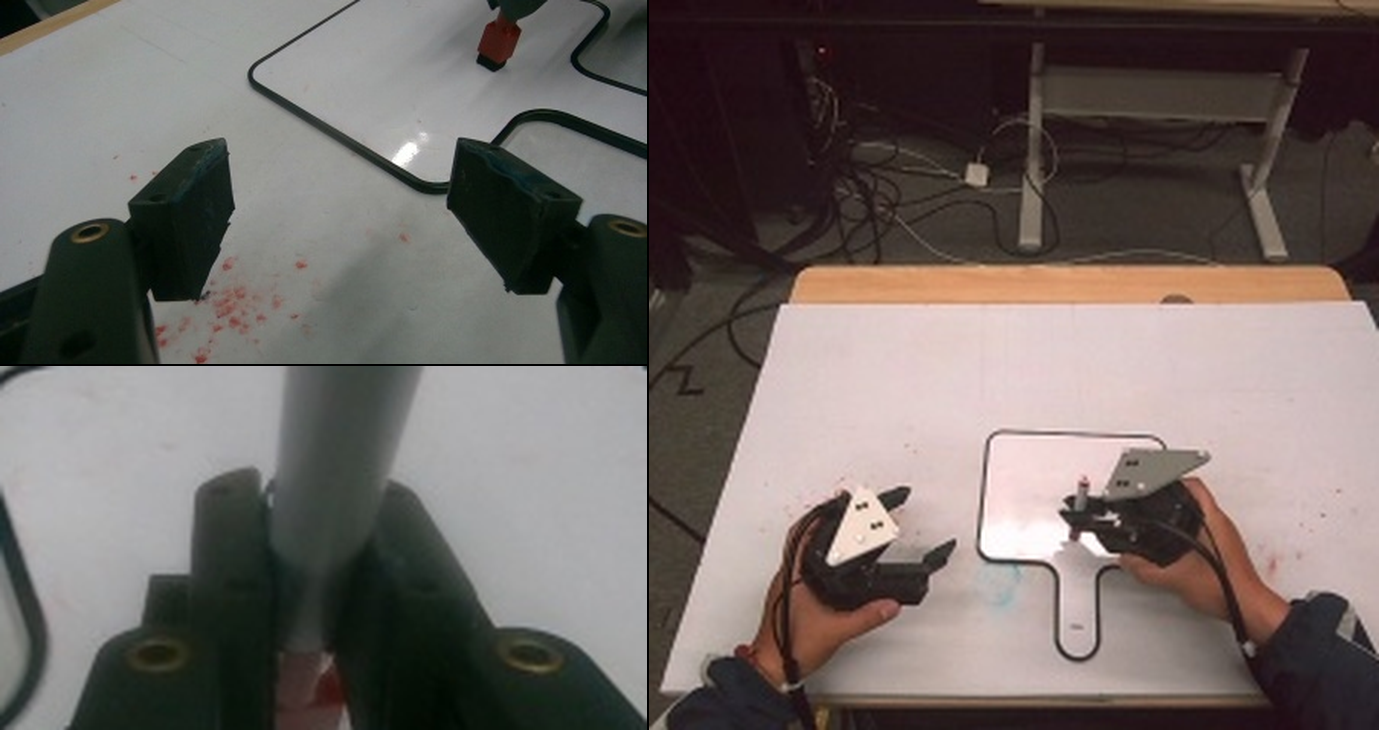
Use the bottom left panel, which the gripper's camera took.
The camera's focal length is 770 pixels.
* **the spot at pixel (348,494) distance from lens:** 8 centimeters
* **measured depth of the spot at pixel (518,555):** 16 centimeters
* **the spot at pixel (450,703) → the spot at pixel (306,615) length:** 2 centimeters
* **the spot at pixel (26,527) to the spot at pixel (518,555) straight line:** 10 centimeters
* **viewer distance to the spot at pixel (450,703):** 8 centimeters
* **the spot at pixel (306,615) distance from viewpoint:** 9 centimeters
